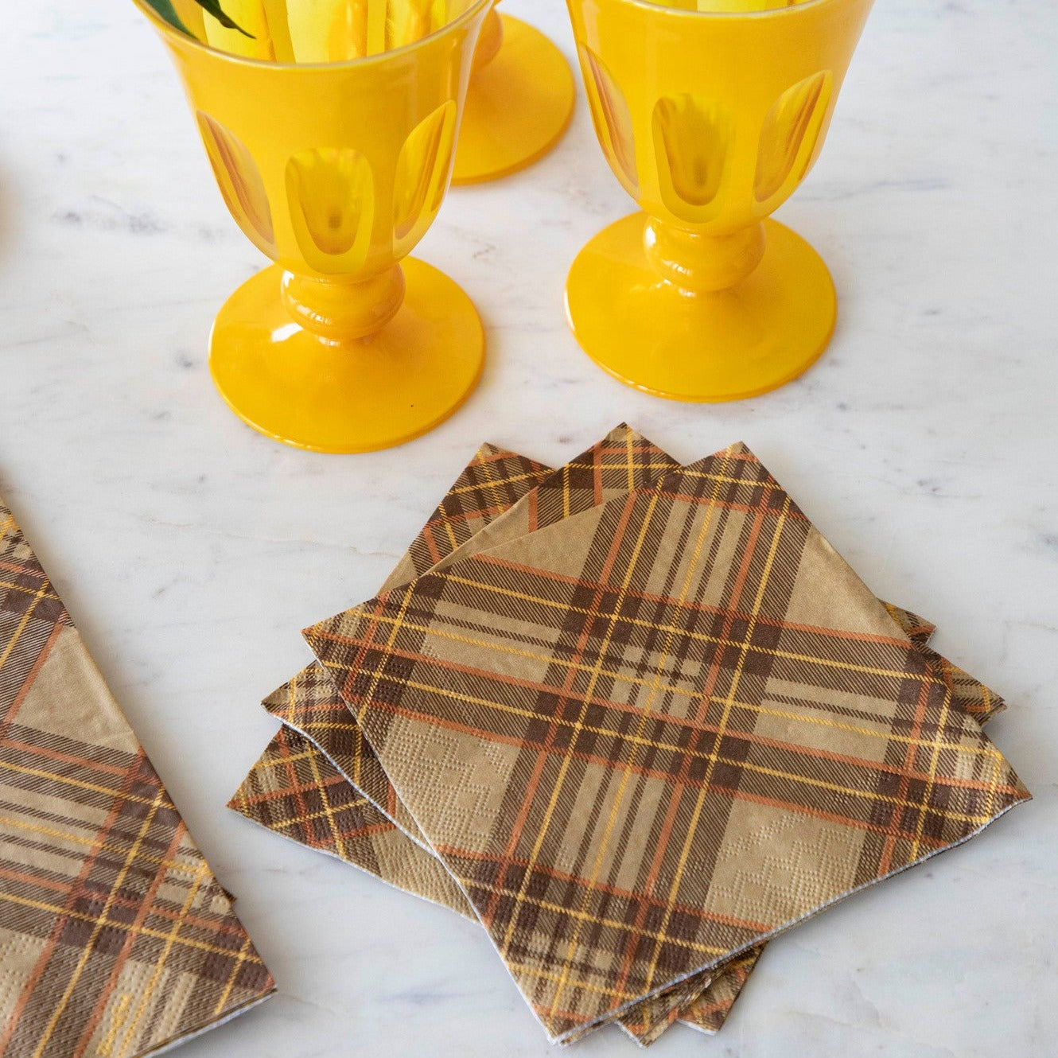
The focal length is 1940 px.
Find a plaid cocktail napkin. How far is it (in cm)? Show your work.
Position in the image: (634, 737)
Edges: (263, 759), (999, 705)
Span in pixels = √((999 - 263)² + (759 - 705)²) = 738 px
Physical span ≈ 17.4 cm
Distance = focal length · physical span / span in pixels = 1940 · 17.4 / 738 = 45.7 cm
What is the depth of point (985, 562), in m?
0.507
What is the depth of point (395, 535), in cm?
51.2
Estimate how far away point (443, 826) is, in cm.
44.6
